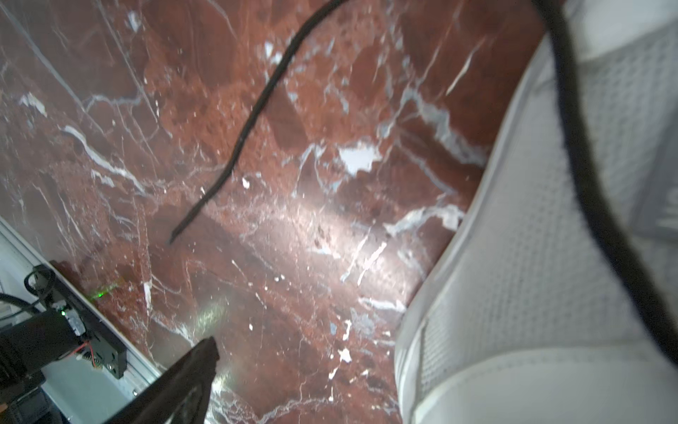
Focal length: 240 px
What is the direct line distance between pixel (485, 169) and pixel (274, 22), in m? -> 0.120 metres.
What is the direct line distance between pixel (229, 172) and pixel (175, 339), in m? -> 0.207 metres.
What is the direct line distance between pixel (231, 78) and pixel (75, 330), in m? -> 0.414 metres.
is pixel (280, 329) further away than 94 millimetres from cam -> Yes.
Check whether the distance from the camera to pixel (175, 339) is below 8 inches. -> No.
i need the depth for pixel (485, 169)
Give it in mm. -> 101 millimetres.
